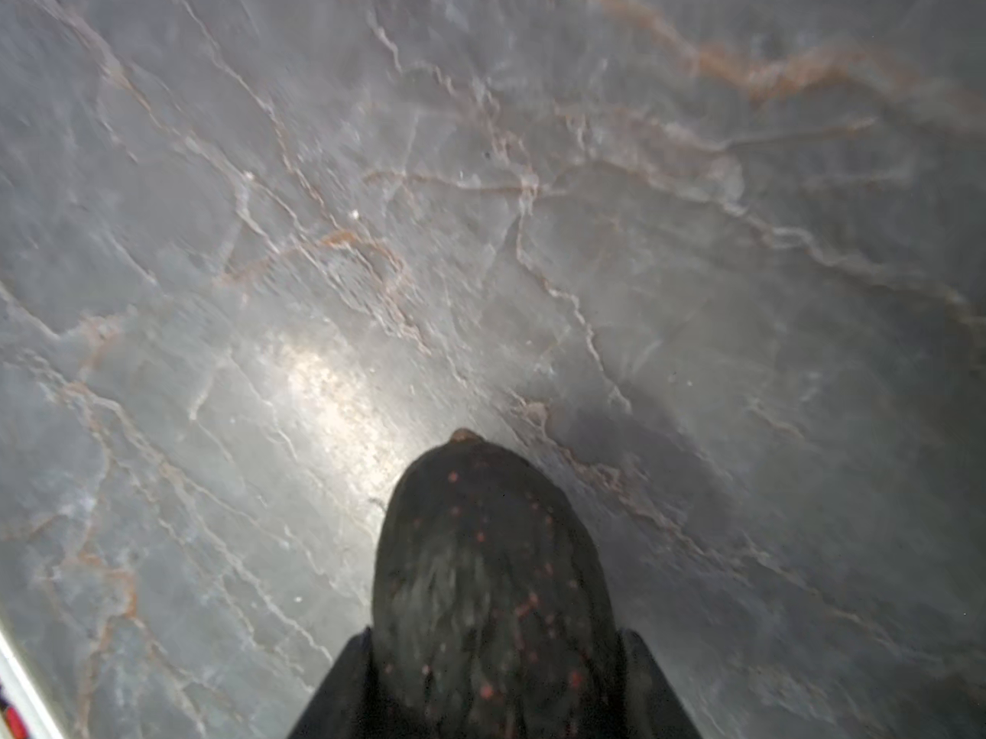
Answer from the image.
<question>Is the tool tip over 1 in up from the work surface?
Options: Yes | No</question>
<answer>Yes</answer>
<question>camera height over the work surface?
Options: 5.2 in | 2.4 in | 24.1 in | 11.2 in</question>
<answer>5.2 in</answer>
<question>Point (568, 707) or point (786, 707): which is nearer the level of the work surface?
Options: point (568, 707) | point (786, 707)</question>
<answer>point (786, 707)</answer>
